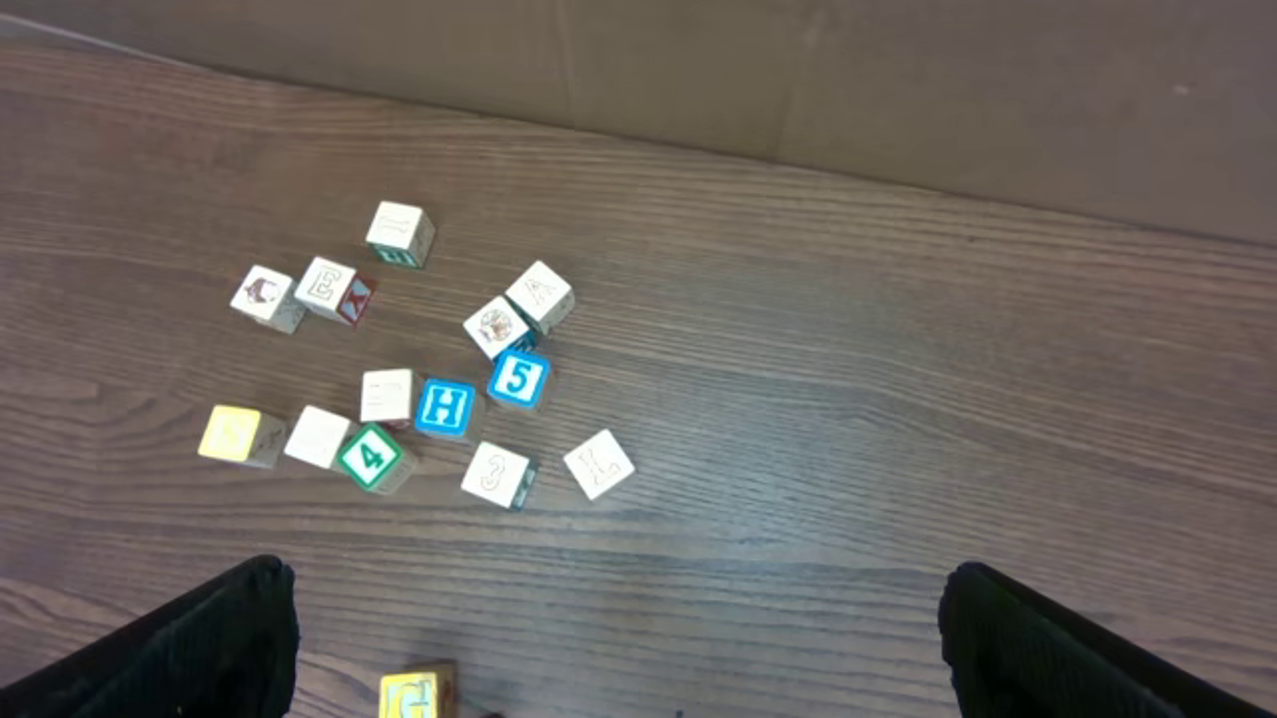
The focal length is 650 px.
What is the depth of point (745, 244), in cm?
43.9
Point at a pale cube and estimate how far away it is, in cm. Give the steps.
Position in the image: (503, 471)
Opposite edges: (471, 464), (528, 487)
Size in the image = sqrt((528 - 471)**2 + (487 - 464)**2) = 61 px
Real size ~ 3.5 cm
Depth = focal length * real size / size in the image = 650 * 3.5 / 61 = 37.3 cm
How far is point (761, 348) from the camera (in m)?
0.415
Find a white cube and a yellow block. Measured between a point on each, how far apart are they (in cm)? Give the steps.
White cube: at (601, 467), depth ~ 36.4 cm
Yellow block: at (232, 421), depth ~ 38.1 cm
Offset in the image plane ~ 22.1 cm
Depth offset = 38.1 - 36.4 = 1.7 cm
Straight-line distance = sqrt(offset in the image plane**2 + depth offset**2) = sqrt(22.1**2 + 1.7**2) = 22.2 cm
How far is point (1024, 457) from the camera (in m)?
0.386
